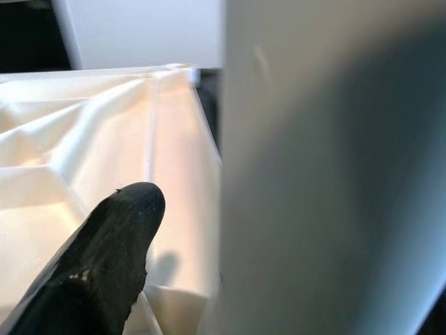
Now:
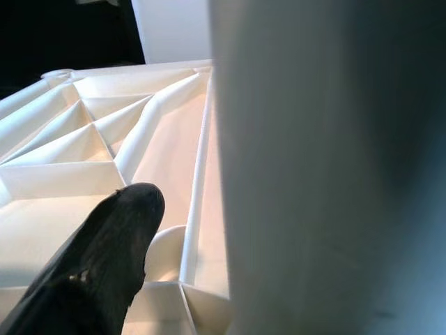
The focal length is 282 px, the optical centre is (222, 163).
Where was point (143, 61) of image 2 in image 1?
[76, 68]
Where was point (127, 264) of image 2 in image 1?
on the gripper
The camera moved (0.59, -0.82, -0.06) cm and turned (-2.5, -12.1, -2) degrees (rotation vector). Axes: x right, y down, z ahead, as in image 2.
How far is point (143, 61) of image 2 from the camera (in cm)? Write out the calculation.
In image 1: (76, 68)
Lens distortion: small
With the camera's turn undone = (76, 68) rotated by (2.5, 12.1, 2) degrees = (147, 58)
Disparity in x = 147 − 143 = 4 px, too small to triangulate
Depth by eye ≈ 67.7 cm
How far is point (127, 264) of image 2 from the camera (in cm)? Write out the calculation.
In image 1: it moves with the camera, so can't triangulate
Depth by eye ≈ 6.8 cm
